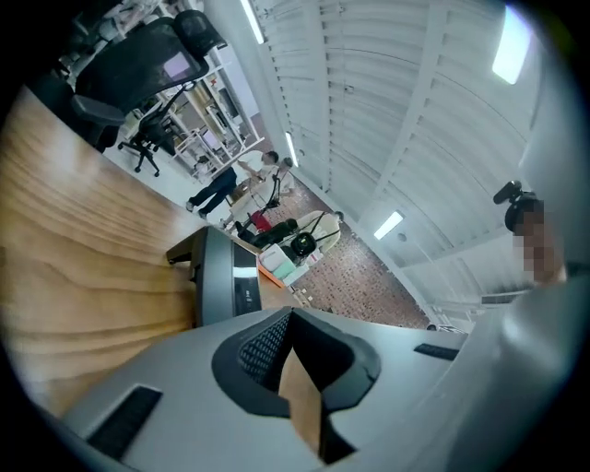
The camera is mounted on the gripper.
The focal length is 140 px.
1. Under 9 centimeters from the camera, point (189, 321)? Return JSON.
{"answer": false}
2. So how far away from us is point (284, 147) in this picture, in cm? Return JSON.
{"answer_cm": 419.3}
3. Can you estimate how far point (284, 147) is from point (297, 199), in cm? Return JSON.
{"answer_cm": 189.2}
